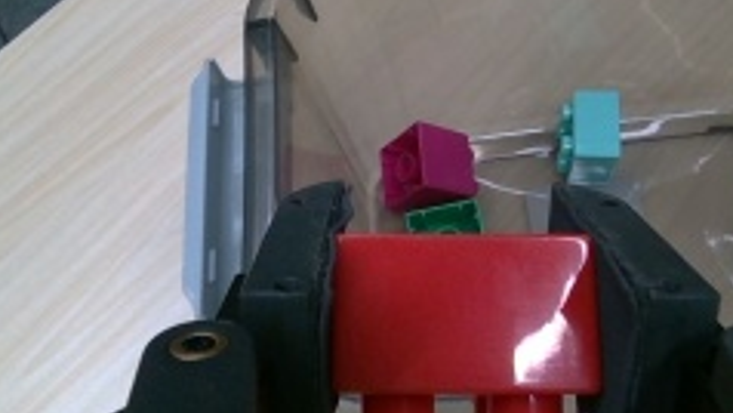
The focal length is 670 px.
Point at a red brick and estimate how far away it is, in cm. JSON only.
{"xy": [463, 306], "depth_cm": 8.7}
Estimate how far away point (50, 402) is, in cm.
31.0
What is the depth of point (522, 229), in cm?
30.6
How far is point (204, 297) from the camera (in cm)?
19.3
